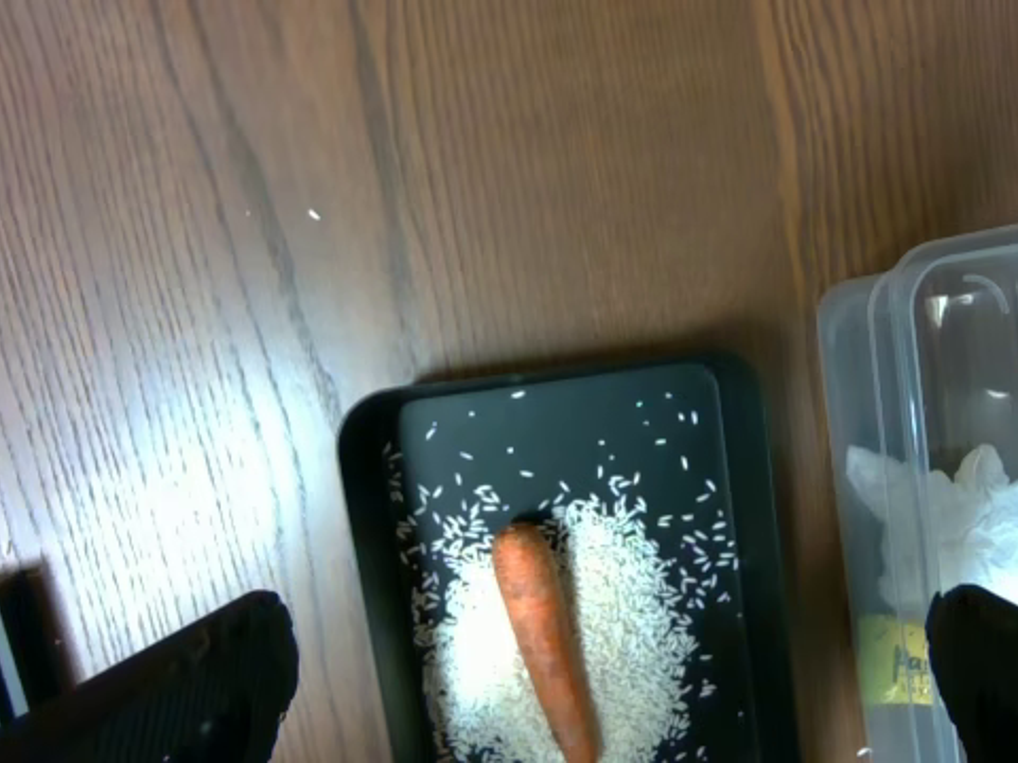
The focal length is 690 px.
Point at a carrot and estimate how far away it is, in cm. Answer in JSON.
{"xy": [541, 634], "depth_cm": 32.2}
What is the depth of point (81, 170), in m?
0.305
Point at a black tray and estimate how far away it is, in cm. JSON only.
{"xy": [367, 528], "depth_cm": 32.1}
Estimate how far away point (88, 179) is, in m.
0.306
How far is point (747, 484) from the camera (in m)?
0.349
